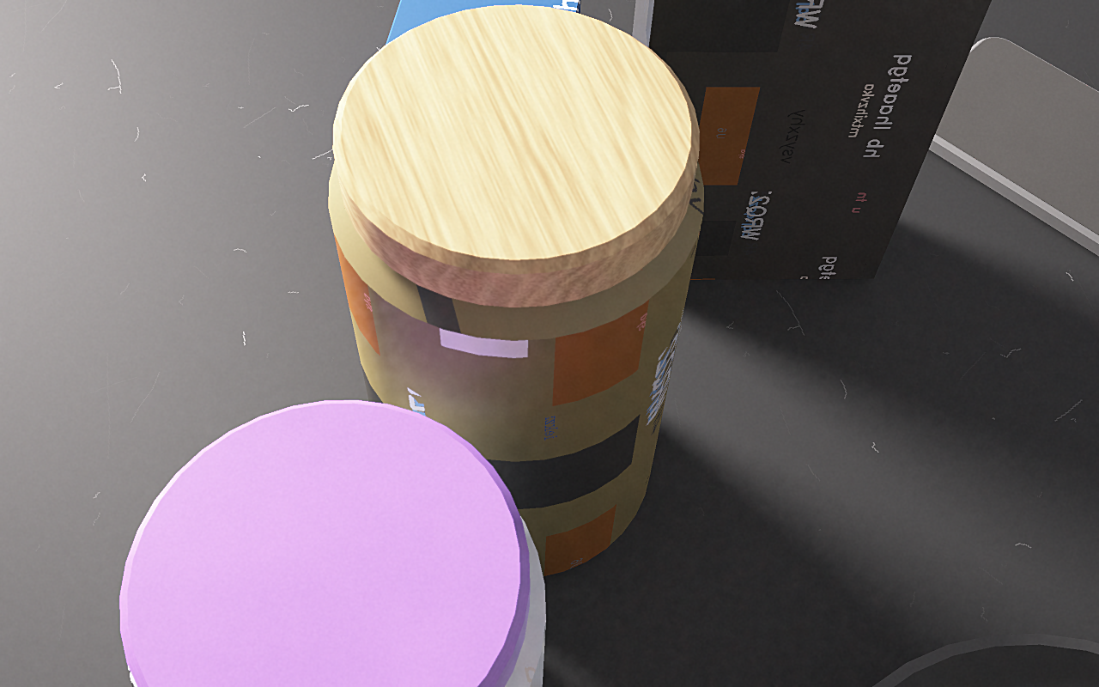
please estimate depth for the jar at (523, 251)

around 8.8 inches

please estimate depth for pixel (270, 563)

around 9.0 inches

please estimate depth for pixel (1077, 89)

around 18.0 inches

please estimate depth for pixel (552, 661)

around 13.1 inches

please estimate depth for pixel (622, 440)

around 11.5 inches

please estimate depth for pixel (1098, 112)

around 17.8 inches

